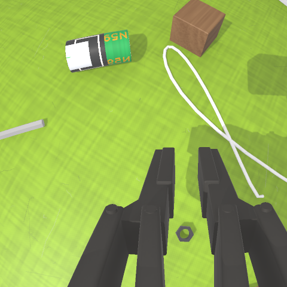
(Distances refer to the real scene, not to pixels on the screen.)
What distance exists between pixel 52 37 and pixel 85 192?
0.18 m

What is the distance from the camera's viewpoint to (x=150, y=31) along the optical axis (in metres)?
0.24

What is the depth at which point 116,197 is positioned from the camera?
0.20m

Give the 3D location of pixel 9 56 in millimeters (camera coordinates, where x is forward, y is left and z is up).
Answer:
(240, 167, 104)

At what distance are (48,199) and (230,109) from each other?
0.19m

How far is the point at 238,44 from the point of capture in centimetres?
23.7

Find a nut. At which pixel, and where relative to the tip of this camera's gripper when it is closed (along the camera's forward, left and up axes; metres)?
[188,237], offset (0.038, -0.009, -0.066)

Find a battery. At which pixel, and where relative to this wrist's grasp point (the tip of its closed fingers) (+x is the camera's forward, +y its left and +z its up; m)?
(98,51), offset (0.060, 0.070, 0.097)

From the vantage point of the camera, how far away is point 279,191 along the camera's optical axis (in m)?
0.19

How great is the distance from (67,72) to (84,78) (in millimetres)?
22

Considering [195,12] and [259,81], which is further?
[259,81]

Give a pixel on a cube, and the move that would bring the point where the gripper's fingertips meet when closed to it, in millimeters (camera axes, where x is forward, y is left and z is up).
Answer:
[196, 26], offset (54, -20, 122)

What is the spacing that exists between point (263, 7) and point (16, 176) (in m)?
0.37

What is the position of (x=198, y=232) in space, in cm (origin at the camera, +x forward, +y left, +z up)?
(18.5, -4.6, -7.7)

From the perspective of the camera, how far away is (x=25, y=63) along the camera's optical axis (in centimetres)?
23.5

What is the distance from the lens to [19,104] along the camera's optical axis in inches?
8.73

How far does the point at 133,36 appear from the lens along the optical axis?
24.0 cm

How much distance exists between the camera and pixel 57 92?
224 mm
